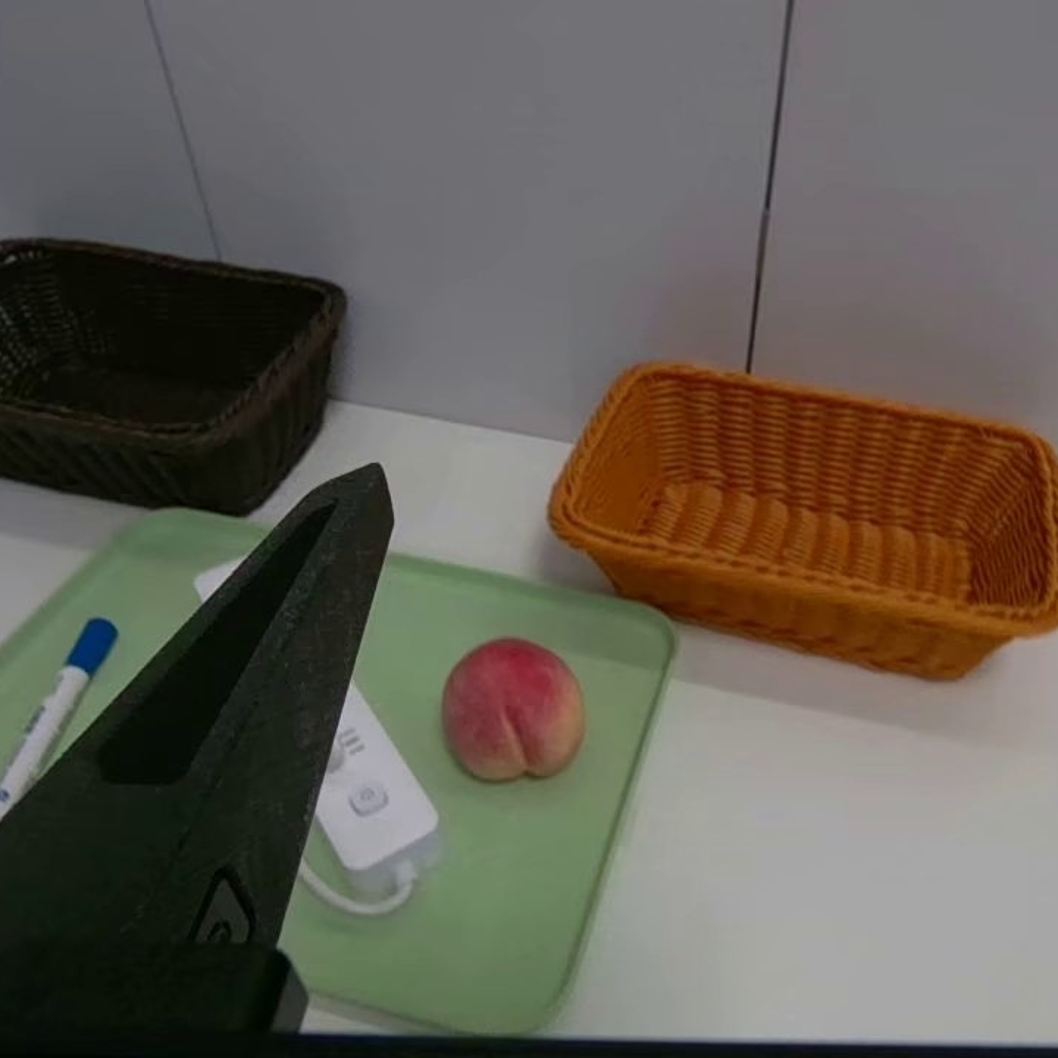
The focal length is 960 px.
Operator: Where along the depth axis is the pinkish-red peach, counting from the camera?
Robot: 45.7 cm
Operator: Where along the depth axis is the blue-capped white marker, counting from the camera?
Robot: 54.7 cm
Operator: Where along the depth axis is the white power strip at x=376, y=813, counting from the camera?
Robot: 44.8 cm
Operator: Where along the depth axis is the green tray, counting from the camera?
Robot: 42.7 cm
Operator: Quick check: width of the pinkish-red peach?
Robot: 6.7 cm
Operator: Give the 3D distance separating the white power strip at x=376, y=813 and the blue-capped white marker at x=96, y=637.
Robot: 22.9 cm
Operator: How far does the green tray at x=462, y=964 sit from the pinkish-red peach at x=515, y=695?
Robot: 12.2 cm
